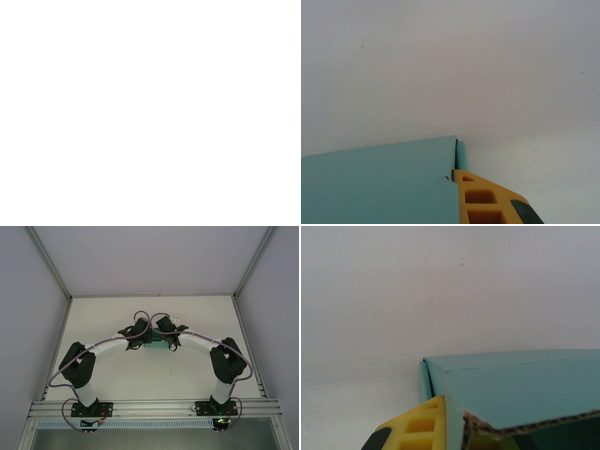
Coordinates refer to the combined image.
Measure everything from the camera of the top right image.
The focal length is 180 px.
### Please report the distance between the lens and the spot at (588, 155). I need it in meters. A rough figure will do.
0.16 m or so.

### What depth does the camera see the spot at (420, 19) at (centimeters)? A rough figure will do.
I'd say 18 cm.

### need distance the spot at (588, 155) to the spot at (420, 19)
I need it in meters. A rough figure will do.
They're about 0.20 m apart.

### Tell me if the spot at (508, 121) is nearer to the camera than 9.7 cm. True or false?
False

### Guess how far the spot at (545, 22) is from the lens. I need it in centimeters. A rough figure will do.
Around 18 cm.

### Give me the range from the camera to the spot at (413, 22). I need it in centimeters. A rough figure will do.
I'd say 18 cm.

